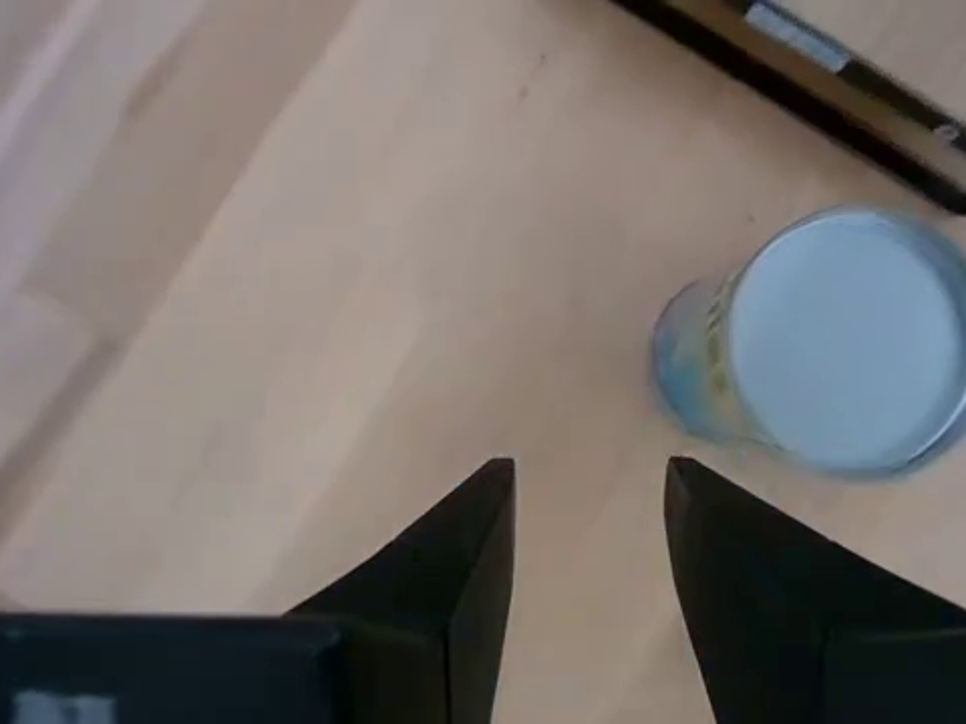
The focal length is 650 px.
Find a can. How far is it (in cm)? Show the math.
Position in the image: (824, 348)
Edge pixels: (765, 245), (897, 473)
Size in pixels = √((897 − 765)² + (473 − 245)²) = 263 px
Real size ≈ 6.5 cm
Depth = focal length × real size / size in pixels = 650 × 6.5 / 263 = 16.1 cm
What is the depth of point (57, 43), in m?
0.250
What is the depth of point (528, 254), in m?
0.253
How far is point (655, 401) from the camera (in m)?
0.254
